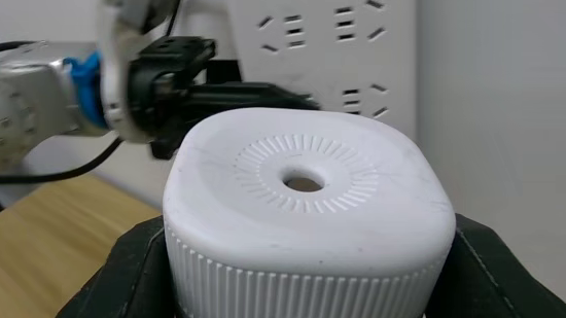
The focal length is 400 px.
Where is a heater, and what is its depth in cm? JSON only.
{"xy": [305, 211], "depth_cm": 7.2}
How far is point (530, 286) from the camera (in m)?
0.065
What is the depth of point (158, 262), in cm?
8.0
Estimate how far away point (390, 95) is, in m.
0.216
